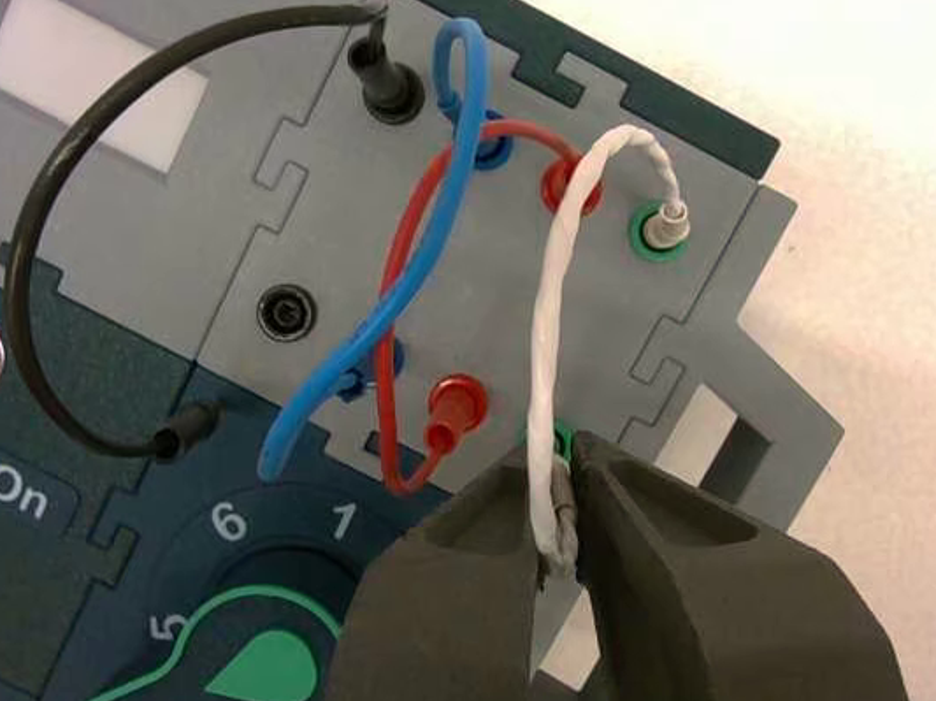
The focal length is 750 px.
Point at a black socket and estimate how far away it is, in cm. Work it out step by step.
Position in the image: (287, 304)
Endpoints: (287, 283), (287, 341)
Size in pixels = 341 − 283 = 58 px
Real size ≈ 1.4 cm
Distance = focal length × real size ÷ size in pixels = 750 × 1.4 ÷ 58 = 18.1 cm
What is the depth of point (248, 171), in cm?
17.4
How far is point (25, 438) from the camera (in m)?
0.182
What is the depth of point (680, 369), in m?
0.177
